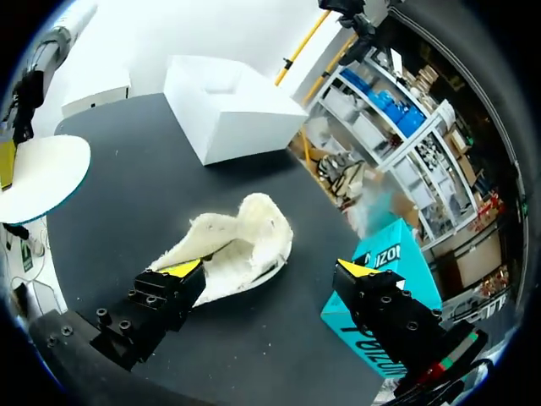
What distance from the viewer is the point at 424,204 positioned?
1480mm

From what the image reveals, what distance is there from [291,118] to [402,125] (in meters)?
1.80

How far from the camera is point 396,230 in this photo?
0.35m

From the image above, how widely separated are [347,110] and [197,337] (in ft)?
7.23

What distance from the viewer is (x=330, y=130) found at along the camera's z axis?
2172 millimetres

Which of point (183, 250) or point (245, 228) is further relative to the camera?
point (245, 228)

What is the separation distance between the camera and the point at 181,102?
362mm

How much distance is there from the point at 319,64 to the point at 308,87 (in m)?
0.35

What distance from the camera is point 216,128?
0.30 m

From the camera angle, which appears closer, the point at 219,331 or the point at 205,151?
the point at 219,331

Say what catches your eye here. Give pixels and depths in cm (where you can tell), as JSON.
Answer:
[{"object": "shoebox", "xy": [228, 105]}, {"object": "teal carton", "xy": [416, 274], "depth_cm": 38.0}, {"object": "shoe", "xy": [237, 249]}]

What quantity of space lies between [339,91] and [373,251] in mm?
2133

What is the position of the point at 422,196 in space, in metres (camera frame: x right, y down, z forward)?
(1.694, -0.049, 1.483)

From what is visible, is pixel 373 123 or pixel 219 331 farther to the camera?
pixel 373 123

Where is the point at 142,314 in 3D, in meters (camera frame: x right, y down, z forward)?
(-0.046, 0.040, 0.041)

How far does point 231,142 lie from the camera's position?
0.36m

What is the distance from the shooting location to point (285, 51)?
1.36m

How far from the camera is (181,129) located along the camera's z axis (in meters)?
0.39
